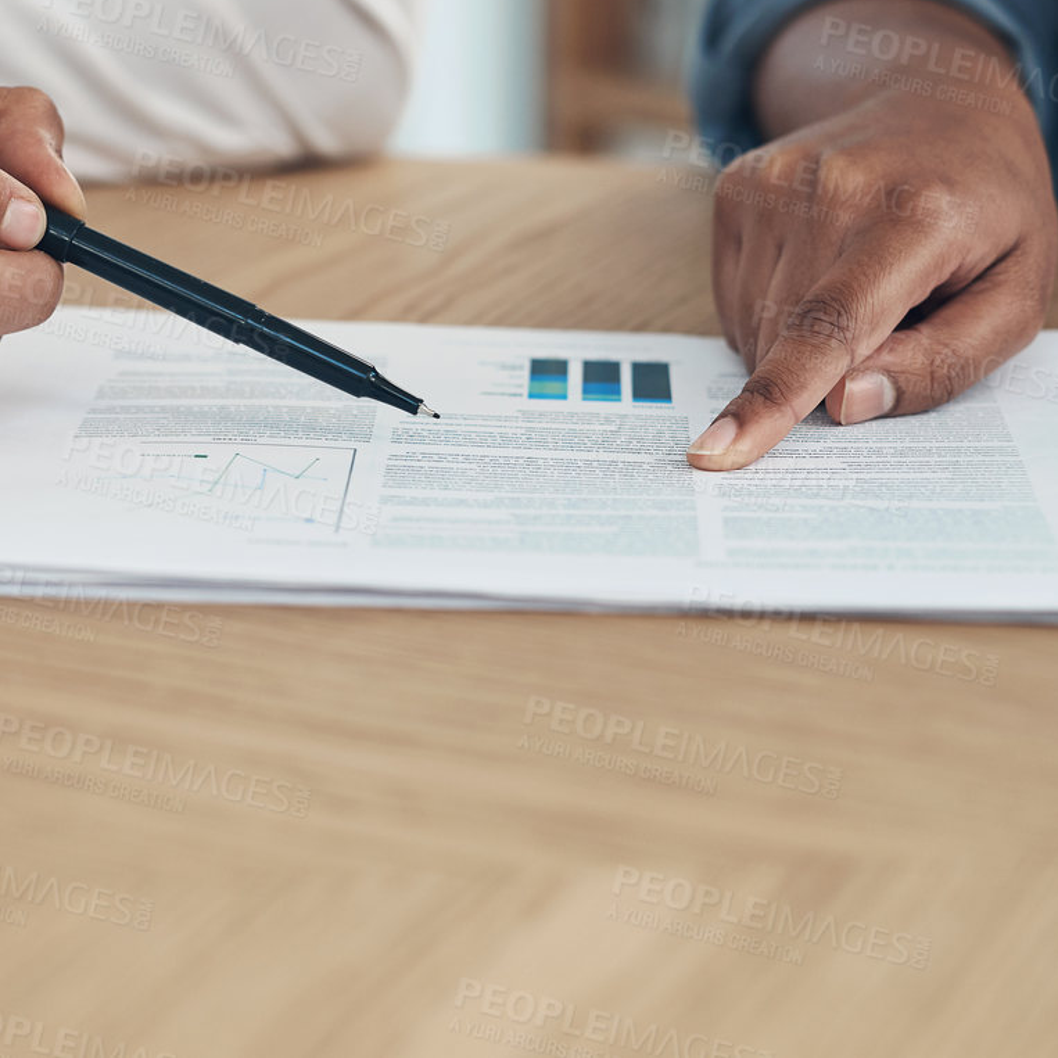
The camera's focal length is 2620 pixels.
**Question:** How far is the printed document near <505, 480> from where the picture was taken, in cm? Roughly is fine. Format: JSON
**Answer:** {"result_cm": 54}

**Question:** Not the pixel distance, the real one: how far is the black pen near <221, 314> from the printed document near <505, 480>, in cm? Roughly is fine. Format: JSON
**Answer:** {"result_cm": 8}

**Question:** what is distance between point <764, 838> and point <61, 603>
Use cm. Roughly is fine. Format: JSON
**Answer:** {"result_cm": 14}

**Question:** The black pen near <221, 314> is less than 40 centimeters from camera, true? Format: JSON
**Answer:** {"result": false}

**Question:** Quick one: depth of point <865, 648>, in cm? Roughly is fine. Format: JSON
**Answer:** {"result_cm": 47}

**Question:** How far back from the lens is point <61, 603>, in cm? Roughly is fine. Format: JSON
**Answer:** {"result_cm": 50}

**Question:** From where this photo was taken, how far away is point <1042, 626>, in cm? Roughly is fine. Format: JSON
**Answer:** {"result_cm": 48}

